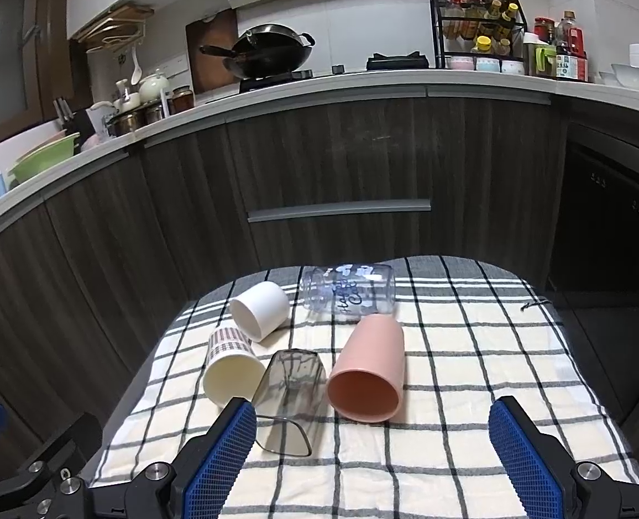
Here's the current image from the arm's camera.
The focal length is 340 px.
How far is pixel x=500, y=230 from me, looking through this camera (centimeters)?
95.9
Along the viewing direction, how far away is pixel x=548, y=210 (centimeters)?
88.0
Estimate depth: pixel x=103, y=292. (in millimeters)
931
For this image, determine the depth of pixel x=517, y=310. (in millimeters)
415
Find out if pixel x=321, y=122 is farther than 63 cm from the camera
yes
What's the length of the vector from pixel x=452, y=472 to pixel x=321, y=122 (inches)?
36.0
